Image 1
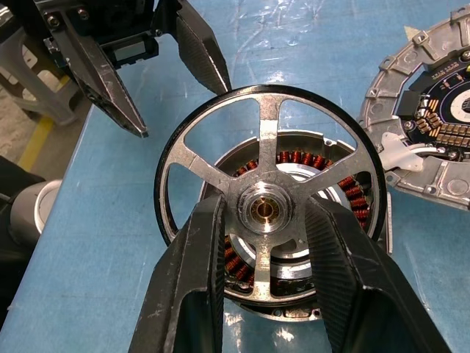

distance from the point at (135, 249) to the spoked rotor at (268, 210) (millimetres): 126
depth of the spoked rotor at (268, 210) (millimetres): 98
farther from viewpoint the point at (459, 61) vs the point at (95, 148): point at (95, 148)
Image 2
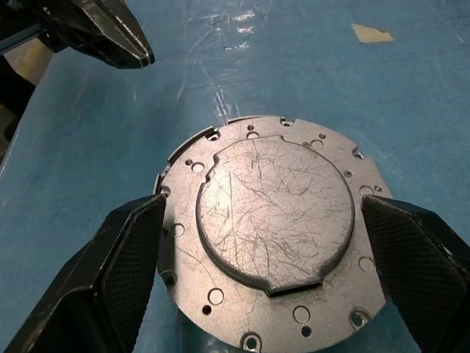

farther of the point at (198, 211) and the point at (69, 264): point at (198, 211)
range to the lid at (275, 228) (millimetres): 95
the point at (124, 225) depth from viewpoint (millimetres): 72
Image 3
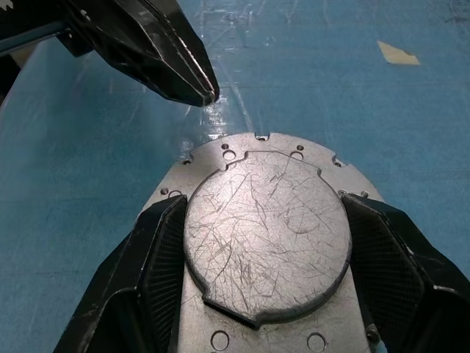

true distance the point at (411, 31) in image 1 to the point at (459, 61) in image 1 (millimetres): 142
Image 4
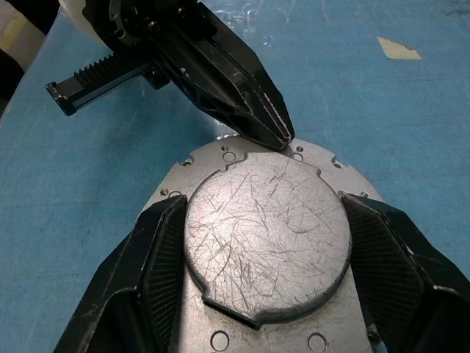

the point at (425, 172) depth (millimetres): 159
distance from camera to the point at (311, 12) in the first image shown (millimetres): 283
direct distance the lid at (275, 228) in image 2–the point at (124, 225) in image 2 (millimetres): 47
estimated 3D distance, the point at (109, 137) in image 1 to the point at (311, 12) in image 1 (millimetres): 227
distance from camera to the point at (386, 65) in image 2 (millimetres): 209
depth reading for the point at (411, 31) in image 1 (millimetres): 245
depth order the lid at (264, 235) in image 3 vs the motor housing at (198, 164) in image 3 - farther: motor housing
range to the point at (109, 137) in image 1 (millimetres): 247
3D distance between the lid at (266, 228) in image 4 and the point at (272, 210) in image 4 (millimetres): 7
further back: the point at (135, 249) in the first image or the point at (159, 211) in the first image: point at (135, 249) in the first image
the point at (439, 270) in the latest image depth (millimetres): 61
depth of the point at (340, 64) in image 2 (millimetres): 215
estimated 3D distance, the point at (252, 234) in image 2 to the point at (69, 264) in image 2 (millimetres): 53
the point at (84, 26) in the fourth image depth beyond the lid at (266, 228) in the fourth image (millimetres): 34
